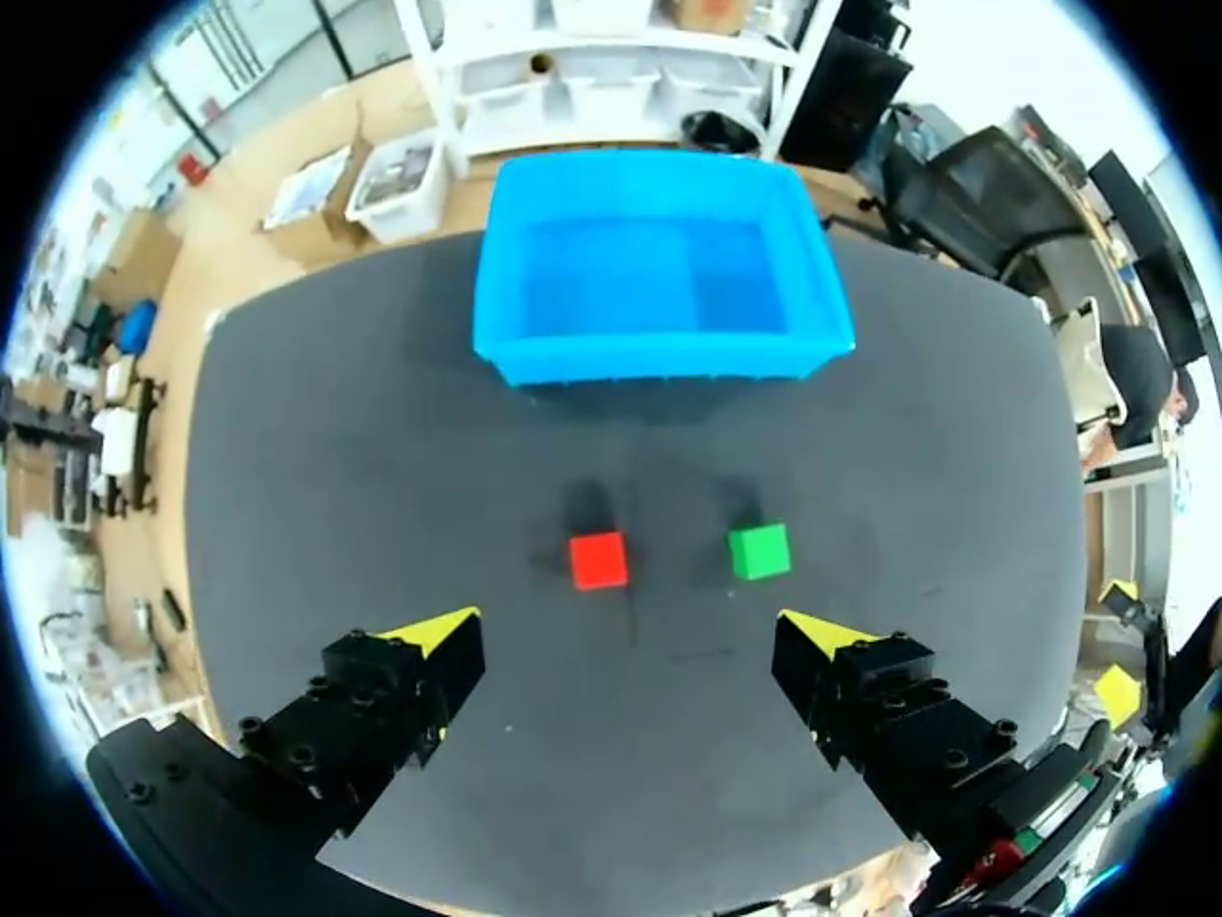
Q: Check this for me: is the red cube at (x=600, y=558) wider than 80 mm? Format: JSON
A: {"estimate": false}
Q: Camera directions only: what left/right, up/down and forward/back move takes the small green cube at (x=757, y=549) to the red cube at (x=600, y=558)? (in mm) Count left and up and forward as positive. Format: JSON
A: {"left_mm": 95, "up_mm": -3, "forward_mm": -6}
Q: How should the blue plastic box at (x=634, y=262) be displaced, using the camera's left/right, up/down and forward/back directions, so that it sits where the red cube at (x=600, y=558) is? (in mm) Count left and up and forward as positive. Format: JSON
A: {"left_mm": 21, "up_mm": -214, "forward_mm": -58}
